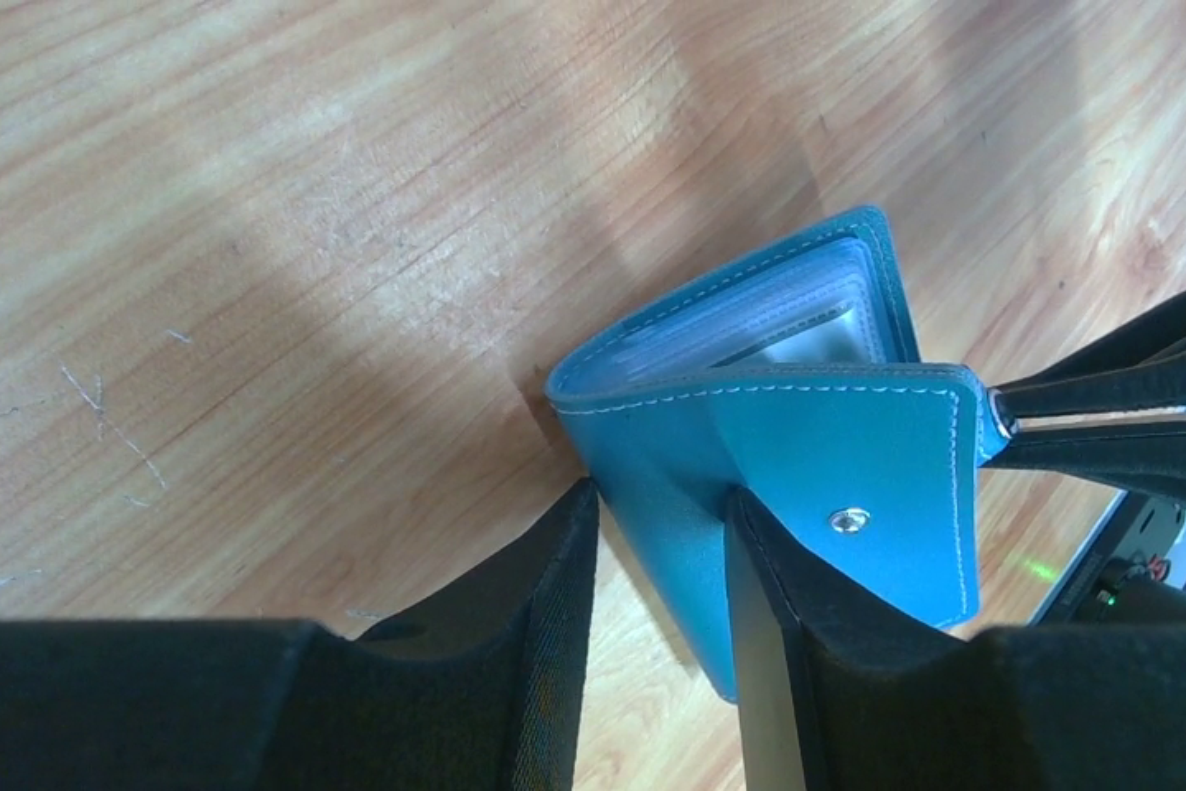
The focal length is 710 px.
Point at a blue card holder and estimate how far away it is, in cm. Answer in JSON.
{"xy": [763, 388], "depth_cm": 12.1}
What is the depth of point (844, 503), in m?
0.14
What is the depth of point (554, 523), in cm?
11.6
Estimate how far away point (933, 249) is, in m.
0.21
